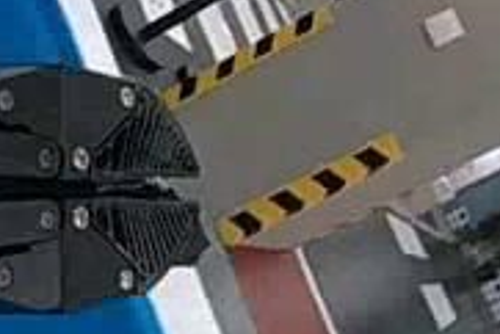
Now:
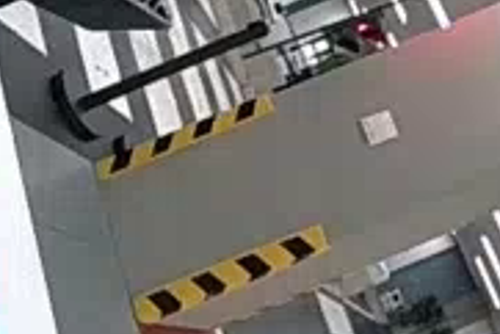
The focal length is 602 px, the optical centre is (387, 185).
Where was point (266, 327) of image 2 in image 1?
[342, 247]
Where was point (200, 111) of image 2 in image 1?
[253, 37]
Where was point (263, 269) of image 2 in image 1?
[339, 183]
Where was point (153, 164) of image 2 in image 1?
[219, 87]
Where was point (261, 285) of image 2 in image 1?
[337, 201]
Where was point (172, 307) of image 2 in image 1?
[254, 228]
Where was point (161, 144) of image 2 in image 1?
[224, 68]
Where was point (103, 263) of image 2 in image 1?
[183, 189]
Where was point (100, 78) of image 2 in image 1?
[156, 10]
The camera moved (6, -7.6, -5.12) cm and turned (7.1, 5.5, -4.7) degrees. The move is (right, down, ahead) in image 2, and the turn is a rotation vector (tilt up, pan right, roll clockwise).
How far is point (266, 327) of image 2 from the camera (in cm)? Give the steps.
In image 1: (342, 247)
Lens distortion: small
Without the rotation = (342, 247) rotated by (-7.1, -5.5, 4.7) degrees = (273, 319)
Parallax in y = 319 - 327 = -8 px, too small to triangulate
Depth ≈ 421.1 cm
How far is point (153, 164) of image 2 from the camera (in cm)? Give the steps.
In image 1: (219, 87)
Lens distortion: small
Without the rotation = (219, 87) rotated by (-7.1, -5.5, 4.7) degrees = (163, 145)
Parallax in y = 145 - 164 = -19 px
Pixels from centre = 145 - 185 = -40 px
Depth = (focal length × move down - pixels from centre × move ahead) / parallax = (602 × (-7.6) - (-40) × (-5.12)) / (-19) = (-4575.2 - 204.8) / (-19) = -4780 / (-19) = 251.6 cm
